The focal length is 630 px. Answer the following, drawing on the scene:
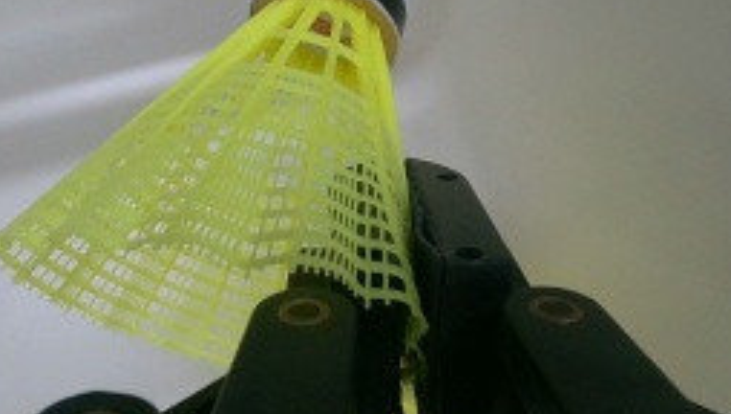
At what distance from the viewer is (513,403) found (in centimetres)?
8.0

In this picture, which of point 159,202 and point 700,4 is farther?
point 700,4

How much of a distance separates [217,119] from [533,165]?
5.10 inches

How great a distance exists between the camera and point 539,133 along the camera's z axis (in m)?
0.202

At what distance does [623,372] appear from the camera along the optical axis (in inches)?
2.61

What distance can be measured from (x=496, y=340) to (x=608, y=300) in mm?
135

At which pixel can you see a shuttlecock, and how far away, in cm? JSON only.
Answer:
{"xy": [228, 225], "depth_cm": 9.0}

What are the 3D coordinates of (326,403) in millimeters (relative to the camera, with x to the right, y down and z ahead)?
(-4, 20, 62)

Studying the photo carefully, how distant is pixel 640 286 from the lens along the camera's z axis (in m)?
0.204

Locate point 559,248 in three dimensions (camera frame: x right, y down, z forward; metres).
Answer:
(0.062, 0.013, 0.200)

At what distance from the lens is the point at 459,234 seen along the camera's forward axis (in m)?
0.092

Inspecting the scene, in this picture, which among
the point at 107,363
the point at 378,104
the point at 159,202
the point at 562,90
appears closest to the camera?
the point at 159,202

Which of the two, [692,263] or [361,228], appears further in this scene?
[692,263]

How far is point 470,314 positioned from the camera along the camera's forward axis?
84 mm

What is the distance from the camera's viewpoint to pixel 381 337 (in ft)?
0.282

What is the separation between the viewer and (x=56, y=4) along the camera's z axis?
6.84 inches

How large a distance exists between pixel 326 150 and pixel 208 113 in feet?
0.062

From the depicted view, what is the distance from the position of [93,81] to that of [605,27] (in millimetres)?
160
